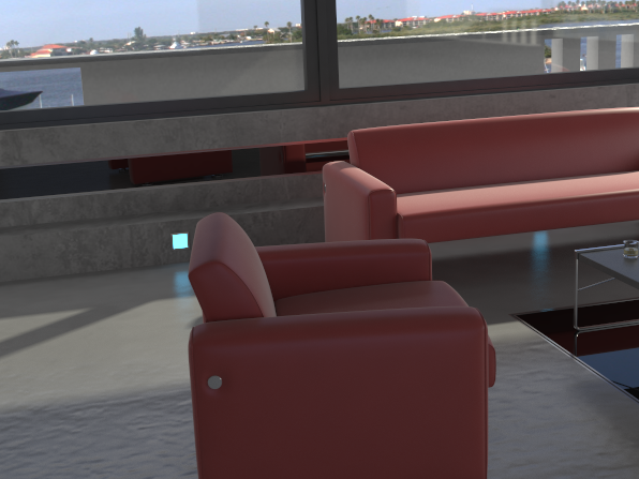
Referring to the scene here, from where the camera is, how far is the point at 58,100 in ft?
21.6

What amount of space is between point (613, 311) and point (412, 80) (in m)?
2.68

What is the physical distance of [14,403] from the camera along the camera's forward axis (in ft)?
14.4

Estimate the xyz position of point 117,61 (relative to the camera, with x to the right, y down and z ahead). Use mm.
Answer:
(-1423, -1253, 6632)

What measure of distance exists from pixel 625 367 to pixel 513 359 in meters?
0.52

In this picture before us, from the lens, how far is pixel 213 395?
327 centimetres

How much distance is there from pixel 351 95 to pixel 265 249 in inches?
121

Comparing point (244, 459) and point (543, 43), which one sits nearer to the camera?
point (244, 459)

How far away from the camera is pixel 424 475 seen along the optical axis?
340 centimetres

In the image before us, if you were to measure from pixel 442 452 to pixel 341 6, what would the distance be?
4.34 m

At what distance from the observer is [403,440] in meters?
3.36

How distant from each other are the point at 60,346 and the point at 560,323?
2677 millimetres

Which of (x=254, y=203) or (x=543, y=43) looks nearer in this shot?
(x=254, y=203)

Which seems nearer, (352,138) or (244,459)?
(244,459)

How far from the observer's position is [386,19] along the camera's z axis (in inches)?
278

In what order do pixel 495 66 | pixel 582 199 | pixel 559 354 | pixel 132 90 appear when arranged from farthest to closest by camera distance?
pixel 495 66
pixel 132 90
pixel 582 199
pixel 559 354

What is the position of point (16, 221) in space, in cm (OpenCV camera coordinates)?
(-210, -13, 657)

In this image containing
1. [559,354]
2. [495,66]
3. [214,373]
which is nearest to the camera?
[214,373]

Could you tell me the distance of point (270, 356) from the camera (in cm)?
324

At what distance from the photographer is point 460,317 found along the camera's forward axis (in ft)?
10.9

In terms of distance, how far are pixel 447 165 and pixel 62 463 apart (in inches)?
136

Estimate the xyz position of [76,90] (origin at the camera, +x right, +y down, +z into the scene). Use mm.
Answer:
(-1703, -1045, 6611)

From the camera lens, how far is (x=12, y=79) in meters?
6.49
